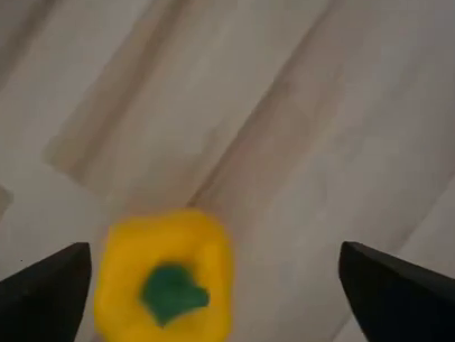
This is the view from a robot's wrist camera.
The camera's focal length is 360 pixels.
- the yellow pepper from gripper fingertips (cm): 6.6
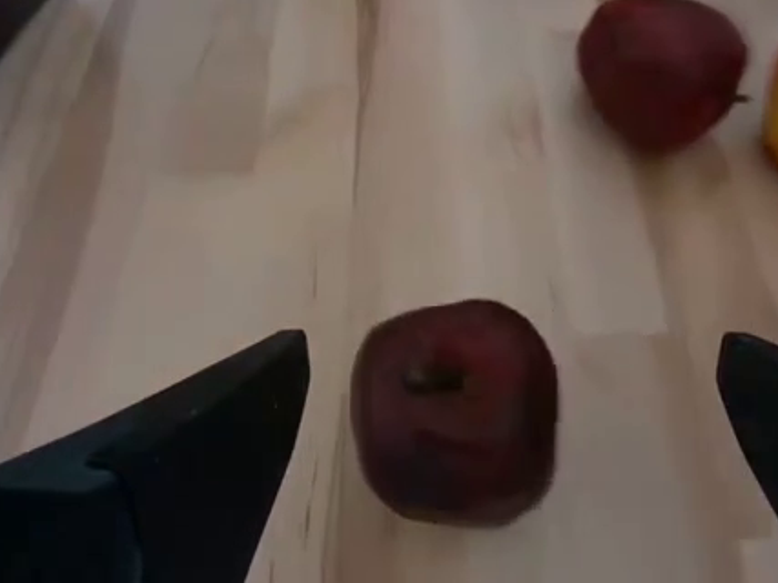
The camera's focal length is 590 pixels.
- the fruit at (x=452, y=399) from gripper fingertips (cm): 4.8
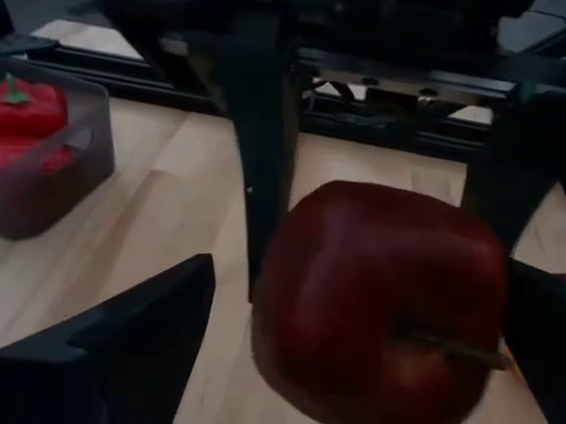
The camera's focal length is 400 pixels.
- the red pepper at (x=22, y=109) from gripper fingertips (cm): 35.9
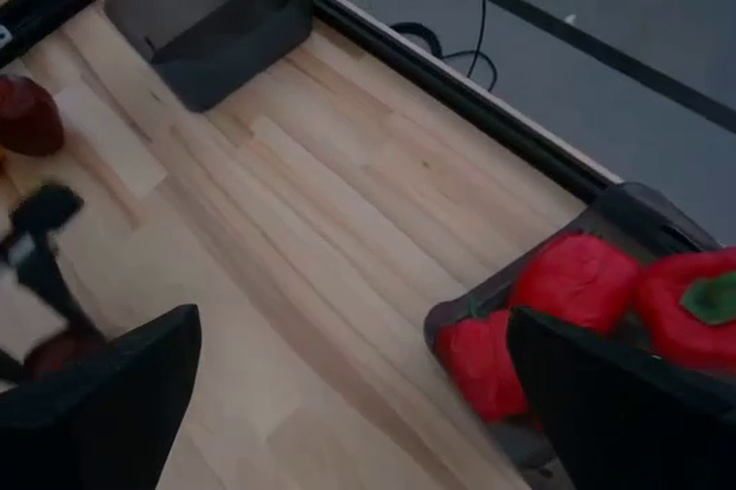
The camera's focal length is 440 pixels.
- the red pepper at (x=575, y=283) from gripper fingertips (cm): 24.8
